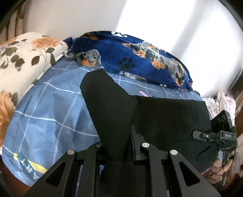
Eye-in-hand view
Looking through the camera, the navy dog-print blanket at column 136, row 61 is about 38.0 cm away.
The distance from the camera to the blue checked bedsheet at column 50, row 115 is 17.6 cm.
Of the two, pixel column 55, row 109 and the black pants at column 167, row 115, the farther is pixel column 55, row 109.
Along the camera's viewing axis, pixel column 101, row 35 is 38.4 cm out.
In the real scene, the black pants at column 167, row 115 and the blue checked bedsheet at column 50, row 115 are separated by 25.3 cm, point to point.
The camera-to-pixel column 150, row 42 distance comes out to 46.8 cm.
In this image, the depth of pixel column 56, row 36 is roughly 37.0 cm.
